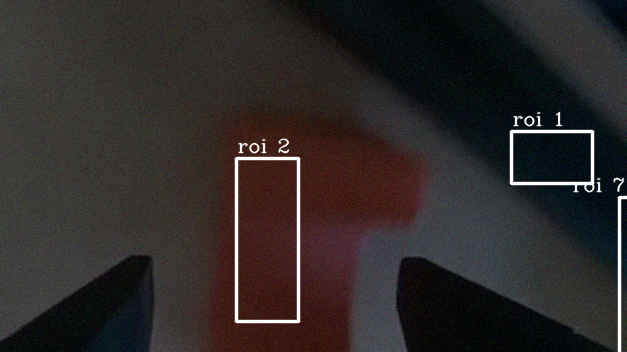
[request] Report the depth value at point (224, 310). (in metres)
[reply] 0.110
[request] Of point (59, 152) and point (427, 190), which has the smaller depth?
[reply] point (59, 152)
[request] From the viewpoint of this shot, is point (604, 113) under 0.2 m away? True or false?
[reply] true
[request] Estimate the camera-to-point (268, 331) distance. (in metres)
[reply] 0.111
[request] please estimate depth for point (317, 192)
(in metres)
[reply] 0.104
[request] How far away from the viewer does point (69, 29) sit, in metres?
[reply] 0.095
